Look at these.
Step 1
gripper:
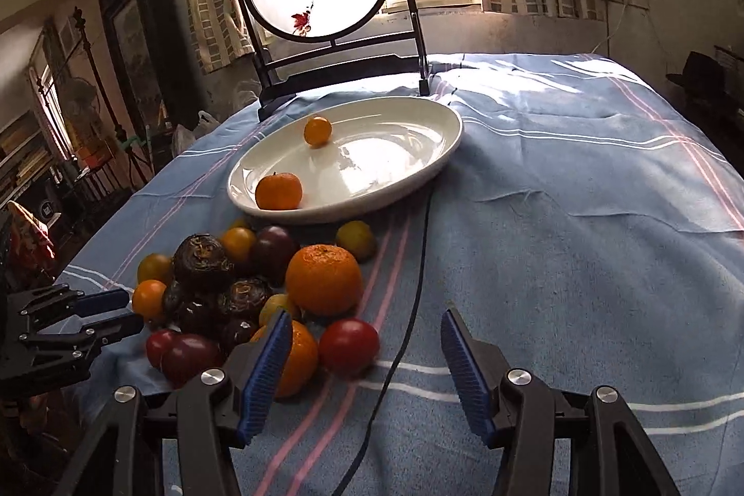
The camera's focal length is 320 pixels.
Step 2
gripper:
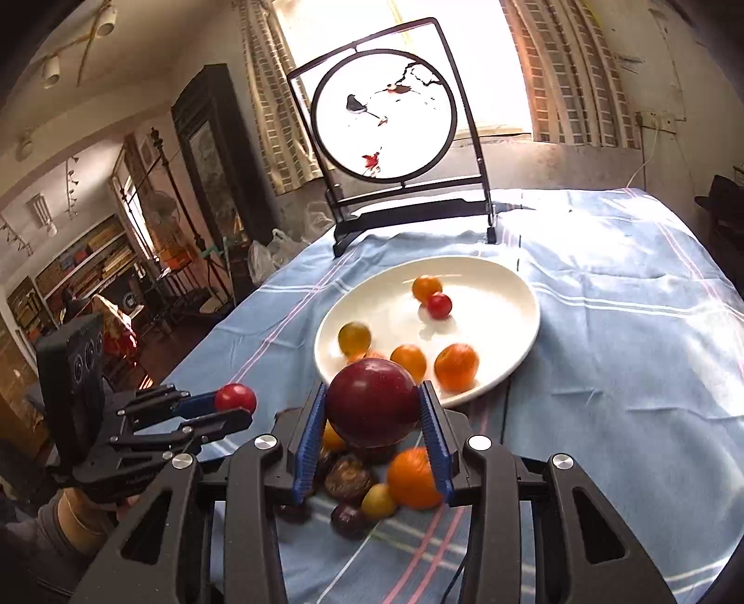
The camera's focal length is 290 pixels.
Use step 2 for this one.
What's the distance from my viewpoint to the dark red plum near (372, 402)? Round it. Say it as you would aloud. Four inches.
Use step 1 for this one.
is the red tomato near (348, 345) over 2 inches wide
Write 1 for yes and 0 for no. 0
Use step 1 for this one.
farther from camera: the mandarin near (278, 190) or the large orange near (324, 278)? The mandarin.
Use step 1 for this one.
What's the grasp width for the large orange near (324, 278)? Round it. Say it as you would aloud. Two inches.
